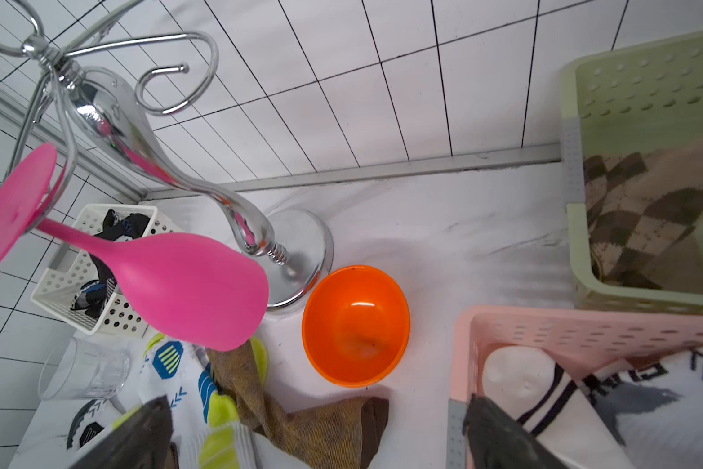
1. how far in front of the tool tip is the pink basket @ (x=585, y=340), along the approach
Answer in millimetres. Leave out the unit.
112
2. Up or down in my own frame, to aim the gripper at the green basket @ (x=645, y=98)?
up
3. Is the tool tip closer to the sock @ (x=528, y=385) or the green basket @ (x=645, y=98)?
sock
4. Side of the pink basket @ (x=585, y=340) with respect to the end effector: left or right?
right
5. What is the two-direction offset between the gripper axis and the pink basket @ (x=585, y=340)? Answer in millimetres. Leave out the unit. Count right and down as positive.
202, 74
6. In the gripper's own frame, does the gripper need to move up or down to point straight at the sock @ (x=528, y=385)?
down
